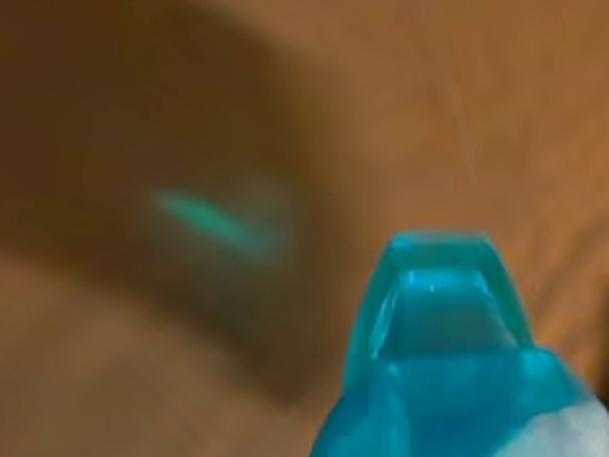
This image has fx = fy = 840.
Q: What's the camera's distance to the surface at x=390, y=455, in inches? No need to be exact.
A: 3 inches
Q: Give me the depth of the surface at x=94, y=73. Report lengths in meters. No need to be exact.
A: 0.20 meters
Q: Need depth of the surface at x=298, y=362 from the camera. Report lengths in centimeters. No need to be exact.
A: 22 centimeters
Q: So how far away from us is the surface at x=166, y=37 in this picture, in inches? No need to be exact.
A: 8 inches
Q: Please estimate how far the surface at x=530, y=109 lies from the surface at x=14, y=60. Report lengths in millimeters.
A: 159 millimeters
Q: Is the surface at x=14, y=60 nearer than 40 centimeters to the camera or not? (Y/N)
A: Y
